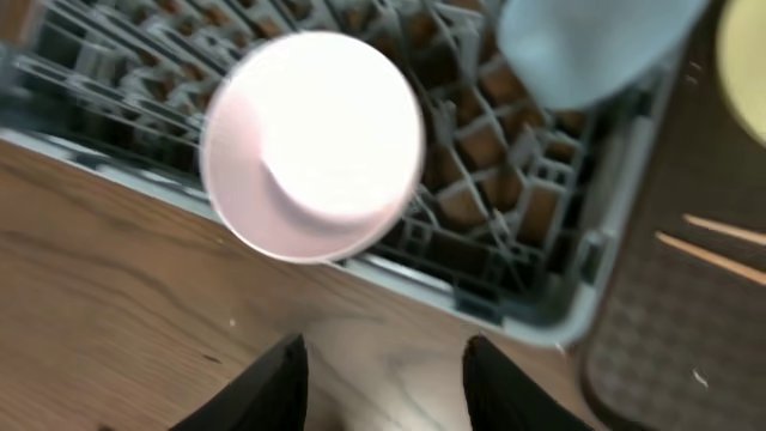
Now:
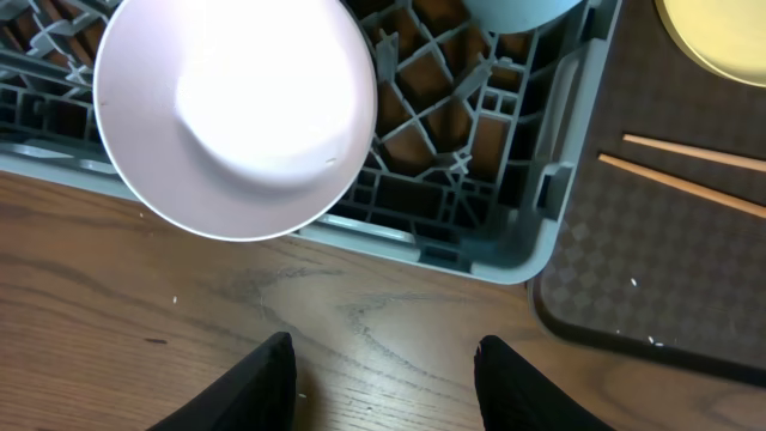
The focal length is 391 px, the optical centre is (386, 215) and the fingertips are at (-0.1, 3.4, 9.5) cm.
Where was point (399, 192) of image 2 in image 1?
[449, 250]
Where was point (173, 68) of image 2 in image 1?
[264, 124]
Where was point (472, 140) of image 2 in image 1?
[524, 207]
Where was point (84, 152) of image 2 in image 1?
[188, 181]
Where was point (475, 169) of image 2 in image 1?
[525, 234]
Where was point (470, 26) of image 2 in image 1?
[529, 104]
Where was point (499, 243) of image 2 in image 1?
[539, 307]
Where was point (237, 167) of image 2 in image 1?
[302, 204]
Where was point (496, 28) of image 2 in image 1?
[547, 104]
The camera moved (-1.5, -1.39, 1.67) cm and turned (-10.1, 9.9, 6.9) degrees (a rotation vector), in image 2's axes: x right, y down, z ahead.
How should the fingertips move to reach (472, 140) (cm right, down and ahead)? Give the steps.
Match in image 1: (524, 207)
Lens distortion: small
With the camera's turn undone = (524, 207) rotated by (10.1, -9.9, -6.9) degrees = (448, 127)
Disparity in x = 448 − 472 = -24 px
Pixels from centre = 448 − 386 = 62 px
Depth = (focal length × move right − pixels from centre × move ahead) ÷ disparity = (391 × (-1.5) − 62 × 1.67) ÷ (-24) = (-586.5 − 103.54) ÷ (-24) = -690.04 ÷ (-24) = 28.8 cm
Right of the camera = (x − centre x) × depth ÷ focal length = (472 − 386) × 28.8 ÷ 391 = 6.3 cm
Down from the camera = (y − centre y) × depth ÷ focal length = (140 − 215) × 28.8 ÷ 391 = -5.5 cm
Offset = (right, down, depth) − fingertips = (6.3, -5.5, 28.8) − (-0.1, 3.4, 9.5) = (6.4, -8.9, 19.3) cm
Between the fingers? no
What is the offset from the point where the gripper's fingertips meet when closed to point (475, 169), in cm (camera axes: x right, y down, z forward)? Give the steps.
Match in image 1: (525, 234)
Lens distortion: small
With the camera's turn undone = (525, 234) rotated by (10.1, -9.9, -6.9) degrees = (451, 153)
Disparity in x = 451 − 475 = -24 px
Pixels from centre = 451 − 386 = 65 px
Depth = (focal length × move right − pixels from centre × move ahead) ÷ disparity = (391 × (-1.5) − 65 × 1.67) ÷ (-24) = (-586.5 − 108.55) ÷ (-24) = -695.05 ÷ (-24) = 29.0 cm
Right of the camera = (x − centre x) × depth ÷ focal length = (475 − 386) × 29.0 ÷ 391 = 6.6 cm
Down from the camera = (y − centre y) × depth ÷ focal length = (169 − 215) × 29.0 ÷ 391 = -3.4 cm
Offset = (right, down, depth) − fingertips = (6.6, -3.4, 29.0) − (-0.1, 3.4, 9.5) = (6.7, -6.8, 19.5) cm
Between the fingers? no
